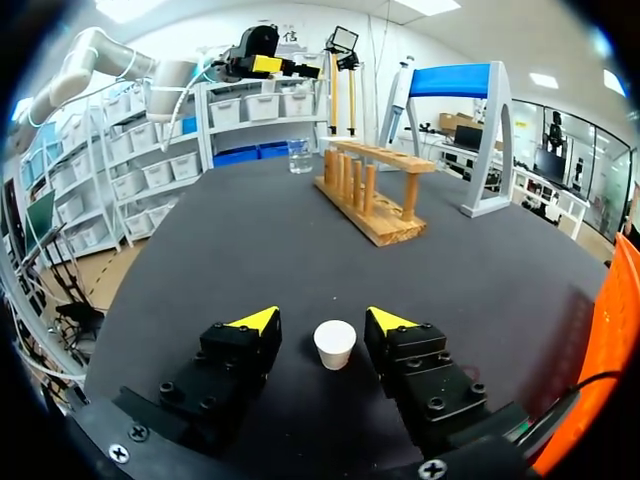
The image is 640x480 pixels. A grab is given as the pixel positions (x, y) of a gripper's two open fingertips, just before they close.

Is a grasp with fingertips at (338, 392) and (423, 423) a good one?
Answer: No

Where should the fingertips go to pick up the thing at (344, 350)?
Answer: [[298, 355], [370, 350]]

